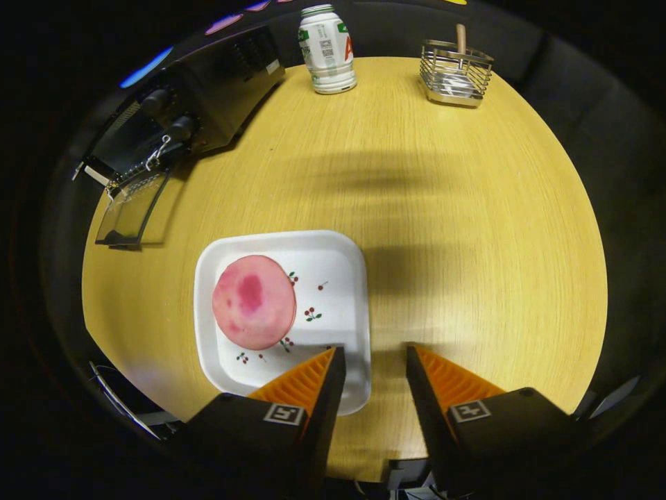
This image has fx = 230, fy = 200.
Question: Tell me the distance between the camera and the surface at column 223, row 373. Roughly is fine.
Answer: 0.18 metres

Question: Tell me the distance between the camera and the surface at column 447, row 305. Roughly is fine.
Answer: 0.15 metres

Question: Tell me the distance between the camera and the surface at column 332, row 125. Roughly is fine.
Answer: 0.23 metres

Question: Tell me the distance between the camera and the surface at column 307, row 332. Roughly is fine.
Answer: 0.17 metres

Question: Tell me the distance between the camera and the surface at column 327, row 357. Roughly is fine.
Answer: 0.13 metres

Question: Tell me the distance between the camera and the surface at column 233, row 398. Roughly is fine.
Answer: 0.07 metres

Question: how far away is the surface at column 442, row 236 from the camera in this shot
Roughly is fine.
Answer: 0.17 metres

